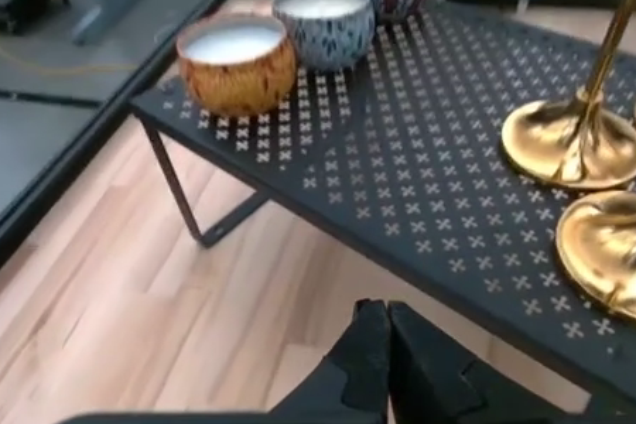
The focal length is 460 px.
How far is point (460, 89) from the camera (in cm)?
26.4
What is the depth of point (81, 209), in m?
0.41
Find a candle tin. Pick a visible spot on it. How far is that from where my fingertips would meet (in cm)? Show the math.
Where the fingertips would meet: at (389, 325), depth ≈ 11.0 cm
Candle tin: at (235, 48), depth ≈ 23.8 cm
Forward = object depth - fingertip depth = 23.8 - 11.0 = 12.8 cm
Right of the fingertips ≈ -6.9 cm
Down from the fingertips ≈ -12.2 cm
Straight-line distance = √(forward² + right² + down²) = √(12.8² + (-6.9)² + (-12.2)²) = 19.0 cm
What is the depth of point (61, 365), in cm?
31.6
